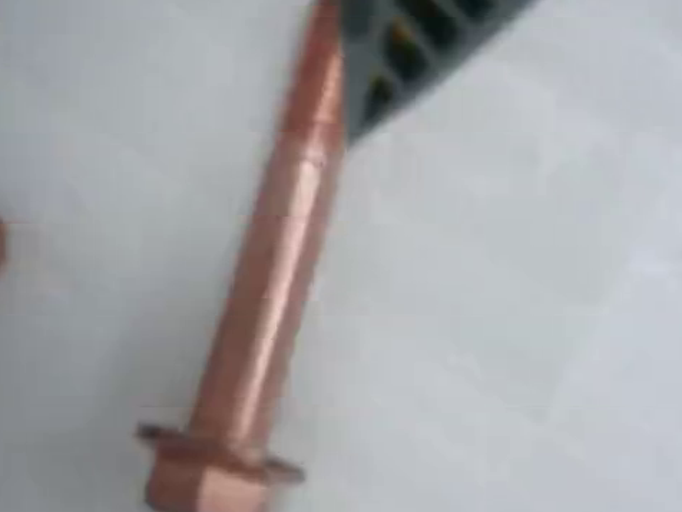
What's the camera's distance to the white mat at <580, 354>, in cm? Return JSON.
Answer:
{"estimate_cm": 20}
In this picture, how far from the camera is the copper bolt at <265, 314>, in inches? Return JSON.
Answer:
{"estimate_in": 7}
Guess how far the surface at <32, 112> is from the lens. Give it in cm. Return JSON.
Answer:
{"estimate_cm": 19}
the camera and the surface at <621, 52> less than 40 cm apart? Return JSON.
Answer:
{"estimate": true}
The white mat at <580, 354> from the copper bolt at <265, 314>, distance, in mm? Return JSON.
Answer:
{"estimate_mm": 95}
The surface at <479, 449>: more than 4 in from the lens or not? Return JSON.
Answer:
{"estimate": true}
